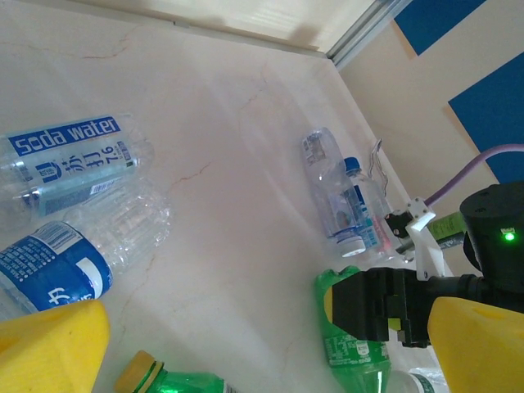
Q: Which direction, right or left, would a robot push the label located at (57, 269) to get it to the green bottle located at (359, 363)?
(1) right
(2) left
A: 1
Q: For the label located at (57, 269) to reach the green bottle located at (359, 363), which vertical direction in the image does it need to move?
(1) up
(2) down
A: 2
Q: If the gripper moves 30 centimetres forward, will its fingertips overshoot the green bottle located at (359, 363)?
(1) Yes
(2) No
A: 1
Q: Is the green bottle located at (359, 363) a place that the label located at (57, 269) reaches by moving closer to the camera or farther from the camera?
(1) farther
(2) closer
A: 1
